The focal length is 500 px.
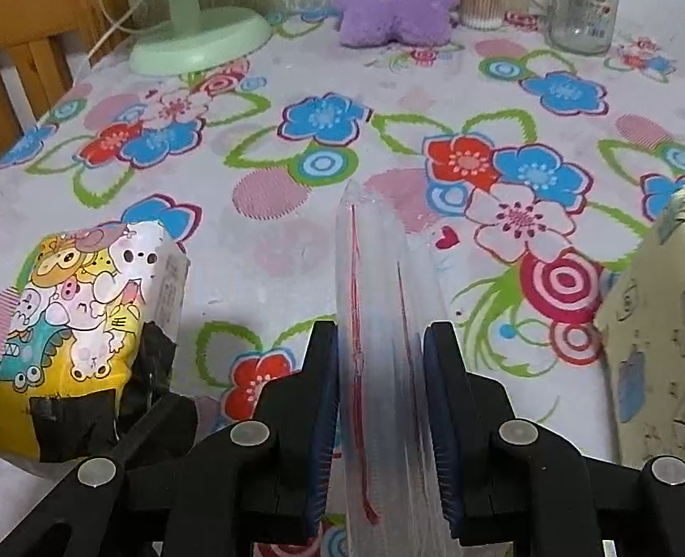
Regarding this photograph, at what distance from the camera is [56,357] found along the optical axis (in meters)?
0.12

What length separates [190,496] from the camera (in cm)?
6.9

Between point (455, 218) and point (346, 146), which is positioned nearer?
point (455, 218)

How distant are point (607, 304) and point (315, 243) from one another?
0.17 m

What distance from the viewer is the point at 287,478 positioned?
0.253 ft

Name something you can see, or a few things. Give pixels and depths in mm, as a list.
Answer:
- floral-print tabletop [304, 111]: 399 mm

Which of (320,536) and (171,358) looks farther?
(320,536)

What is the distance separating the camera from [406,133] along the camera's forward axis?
1.193 feet

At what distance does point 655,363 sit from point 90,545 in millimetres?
178

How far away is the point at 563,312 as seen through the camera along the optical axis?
0.795 ft

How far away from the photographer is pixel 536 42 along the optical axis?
48.0 centimetres

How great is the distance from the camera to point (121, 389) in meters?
0.12

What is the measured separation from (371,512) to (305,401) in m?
0.04

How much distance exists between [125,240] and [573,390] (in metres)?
0.20

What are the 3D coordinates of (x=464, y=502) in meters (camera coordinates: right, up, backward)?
(0.018, -0.036, -0.072)

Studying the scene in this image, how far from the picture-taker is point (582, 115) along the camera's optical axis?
37.0 centimetres

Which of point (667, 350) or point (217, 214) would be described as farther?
point (217, 214)

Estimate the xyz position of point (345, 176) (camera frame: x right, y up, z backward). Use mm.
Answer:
(2, 69, -334)
